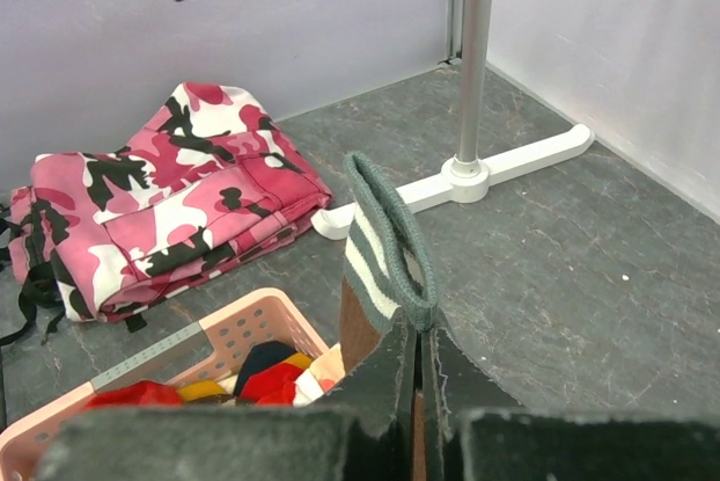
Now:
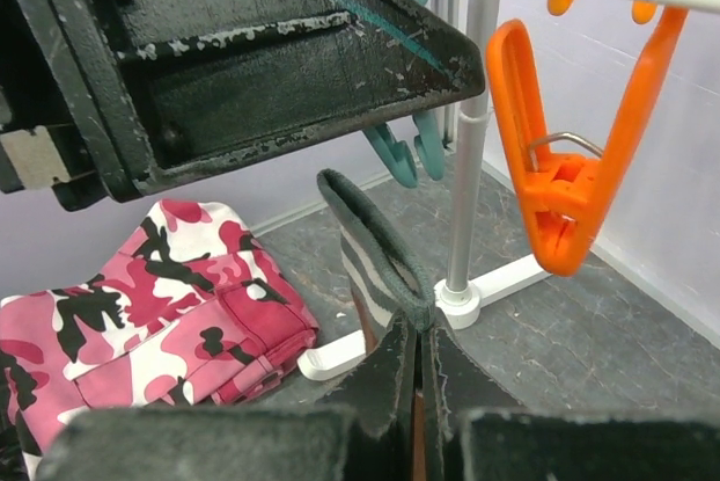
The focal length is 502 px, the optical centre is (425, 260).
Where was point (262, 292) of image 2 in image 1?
[279, 163]
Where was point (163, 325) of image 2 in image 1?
[185, 185]
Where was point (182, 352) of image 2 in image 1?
[202, 206]
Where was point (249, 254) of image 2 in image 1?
[267, 133]
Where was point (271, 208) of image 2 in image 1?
[290, 105]
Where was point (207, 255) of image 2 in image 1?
[228, 132]
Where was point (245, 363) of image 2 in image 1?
[262, 216]
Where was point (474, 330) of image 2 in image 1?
[482, 204]
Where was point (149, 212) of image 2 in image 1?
[174, 92]
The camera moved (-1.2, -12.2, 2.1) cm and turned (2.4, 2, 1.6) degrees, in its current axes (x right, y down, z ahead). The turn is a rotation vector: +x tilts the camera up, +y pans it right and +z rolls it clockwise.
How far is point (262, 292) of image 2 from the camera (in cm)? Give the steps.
Same point in image 1: (279, 163)
Lens distortion: small
Without the rotation = (279, 163) rotated by (-2.4, -2, -1.6) degrees = (259, 188)
Disparity in y = 188 − 292 = -104 px
Pixels from centre = 188 − 260 = -72 px
Depth = (focal length × move down − pixels from centre × move ahead) ÷ disparity = (502 × (-12.2) − (-72) × 2.1) ÷ (-104) = (-6124.4 − (-151.2)) ÷ (-104) = -5973.2 ÷ (-104) = 57.4 cm
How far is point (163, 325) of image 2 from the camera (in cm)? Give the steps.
Same point in image 1: (185, 185)
Lens distortion: small
Without the rotation = (185, 185) rotated by (-2.4, -2, -1.6) degrees = (163, 212)
Disparity in y = 212 − 325 = -113 px
Pixels from centre = 212 − 260 = -48 px
Depth = (focal length × move down − pixels from centre × move ahead) ÷ disparity = (502 × (-12.2) − (-48) × 2.1) ÷ (-113) = (-6124.4 − (-100.8)) ÷ (-113) = -6023.6 ÷ (-113) = 53.3 cm
